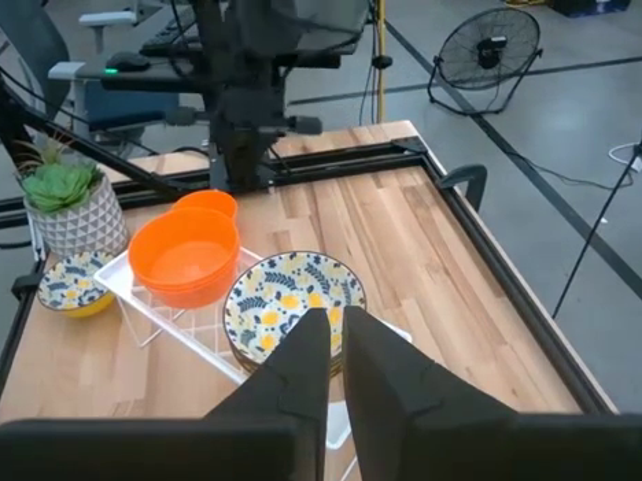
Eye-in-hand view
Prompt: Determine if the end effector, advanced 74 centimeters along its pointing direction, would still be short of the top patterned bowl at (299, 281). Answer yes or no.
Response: No

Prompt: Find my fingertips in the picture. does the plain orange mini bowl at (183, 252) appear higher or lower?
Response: Higher

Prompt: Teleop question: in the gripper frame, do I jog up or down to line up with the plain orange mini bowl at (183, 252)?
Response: down

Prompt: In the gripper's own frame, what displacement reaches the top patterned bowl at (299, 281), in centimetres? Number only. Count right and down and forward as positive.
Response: [-0.5, 12.5, 29.7]

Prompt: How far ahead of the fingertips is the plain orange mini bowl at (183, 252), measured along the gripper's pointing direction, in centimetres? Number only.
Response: 39.3

